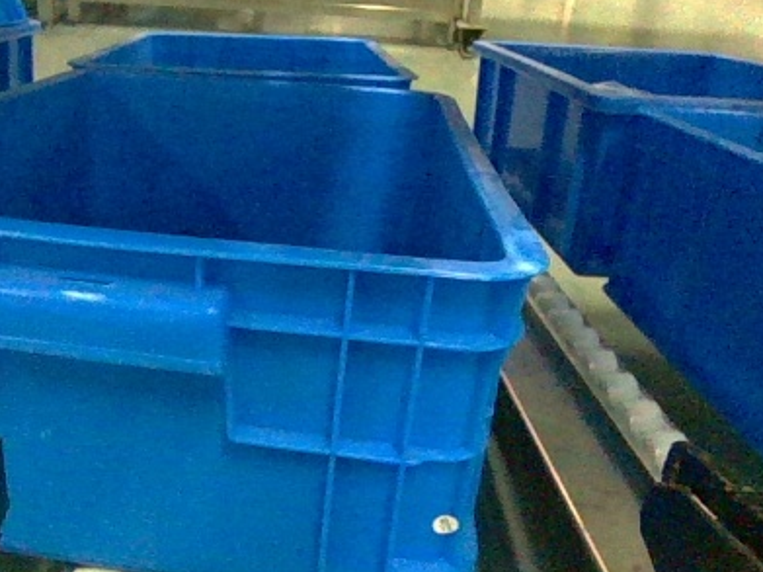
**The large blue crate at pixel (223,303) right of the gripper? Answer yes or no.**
no

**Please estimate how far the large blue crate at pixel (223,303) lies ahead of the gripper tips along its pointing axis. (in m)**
0.157

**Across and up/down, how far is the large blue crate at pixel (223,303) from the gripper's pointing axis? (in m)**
0.022 left, 0.083 down

